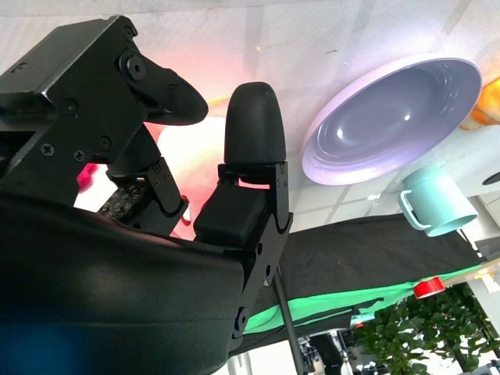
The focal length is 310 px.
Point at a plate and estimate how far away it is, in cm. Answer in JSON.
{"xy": [391, 117], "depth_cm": 34.9}
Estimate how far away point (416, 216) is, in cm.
48.2
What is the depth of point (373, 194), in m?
0.538
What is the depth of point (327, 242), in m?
0.954
